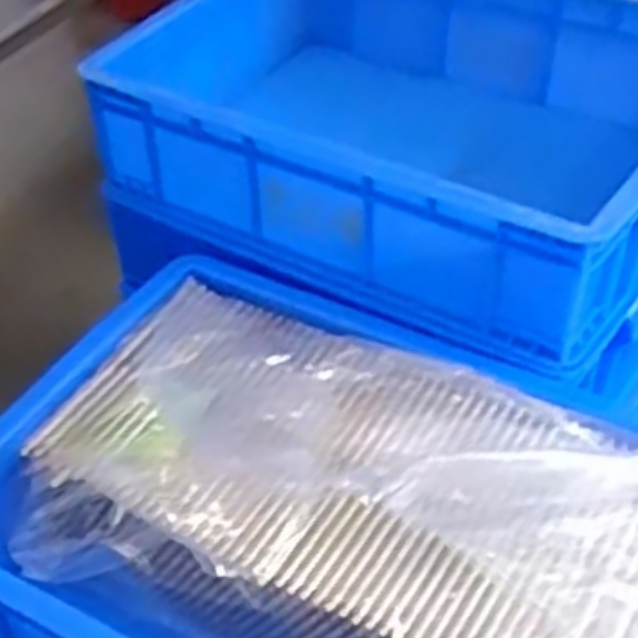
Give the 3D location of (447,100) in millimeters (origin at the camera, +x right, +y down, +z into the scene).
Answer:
(109, -187, 964)

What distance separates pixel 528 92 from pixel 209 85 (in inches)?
10.39

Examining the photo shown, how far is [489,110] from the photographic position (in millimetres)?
944

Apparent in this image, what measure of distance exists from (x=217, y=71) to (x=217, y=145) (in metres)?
0.190

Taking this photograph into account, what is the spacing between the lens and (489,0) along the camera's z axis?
3.030 ft

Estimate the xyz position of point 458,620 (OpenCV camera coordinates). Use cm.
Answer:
(7.4, 16.0, 57.7)

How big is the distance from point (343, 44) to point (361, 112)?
0.205 feet

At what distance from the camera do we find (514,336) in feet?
2.344

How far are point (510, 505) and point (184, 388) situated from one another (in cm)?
21.6

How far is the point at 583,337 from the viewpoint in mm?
703

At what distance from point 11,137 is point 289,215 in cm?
94.9

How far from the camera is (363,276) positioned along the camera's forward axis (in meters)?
0.765

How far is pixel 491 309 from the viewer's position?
713 millimetres

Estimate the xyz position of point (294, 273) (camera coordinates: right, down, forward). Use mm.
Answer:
(-18, -32, 778)

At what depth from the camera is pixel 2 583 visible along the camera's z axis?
1.916 ft

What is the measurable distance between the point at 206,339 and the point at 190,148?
0.147 meters

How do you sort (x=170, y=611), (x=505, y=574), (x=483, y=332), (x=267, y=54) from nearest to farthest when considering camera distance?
(x=505, y=574) → (x=170, y=611) → (x=483, y=332) → (x=267, y=54)

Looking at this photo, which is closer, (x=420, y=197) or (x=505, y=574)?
(x=505, y=574)

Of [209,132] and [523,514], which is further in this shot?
[209,132]

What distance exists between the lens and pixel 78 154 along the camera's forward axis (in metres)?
1.653

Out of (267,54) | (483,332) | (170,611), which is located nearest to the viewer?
(170,611)

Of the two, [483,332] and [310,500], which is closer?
[310,500]

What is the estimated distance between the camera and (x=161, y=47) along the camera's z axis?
0.879m
